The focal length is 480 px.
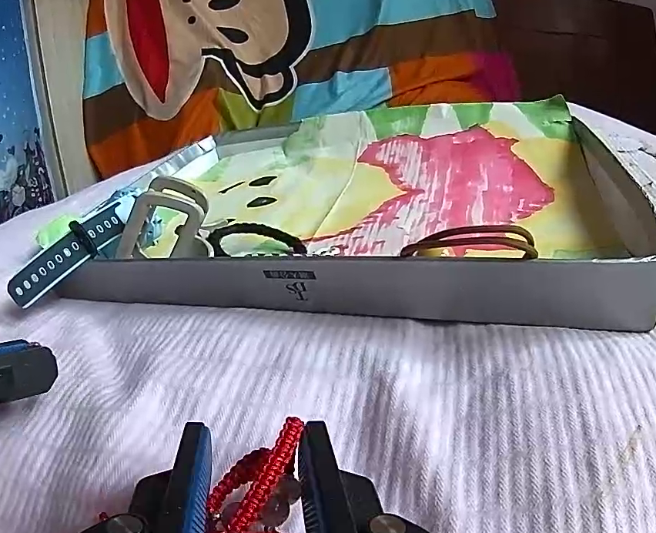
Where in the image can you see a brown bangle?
(470,242)

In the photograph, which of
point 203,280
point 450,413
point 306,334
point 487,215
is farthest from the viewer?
point 487,215

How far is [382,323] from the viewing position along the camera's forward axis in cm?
19.4

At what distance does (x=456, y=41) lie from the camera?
1.275 m

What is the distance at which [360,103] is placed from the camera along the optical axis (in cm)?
122.7

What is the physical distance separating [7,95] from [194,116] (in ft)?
1.713

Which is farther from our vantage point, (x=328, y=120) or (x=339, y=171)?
(x=328, y=120)

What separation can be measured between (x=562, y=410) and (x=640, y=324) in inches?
2.59

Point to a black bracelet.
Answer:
(253, 239)

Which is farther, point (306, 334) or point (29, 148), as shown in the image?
point (29, 148)

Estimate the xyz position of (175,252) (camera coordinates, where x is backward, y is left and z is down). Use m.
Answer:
(-0.238, 0.079, -0.008)

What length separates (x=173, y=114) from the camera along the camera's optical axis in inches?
49.28

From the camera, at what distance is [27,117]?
1.029 metres

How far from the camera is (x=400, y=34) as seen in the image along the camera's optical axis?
1279 mm

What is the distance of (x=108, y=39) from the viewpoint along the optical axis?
4.166ft

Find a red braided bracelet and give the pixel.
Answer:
[262, 481]

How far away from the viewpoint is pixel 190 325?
20.8cm

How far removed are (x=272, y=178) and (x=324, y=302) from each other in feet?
0.699

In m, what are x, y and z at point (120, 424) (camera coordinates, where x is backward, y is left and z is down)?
(-0.152, 0.074, 0.057)

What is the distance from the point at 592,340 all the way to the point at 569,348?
12mm
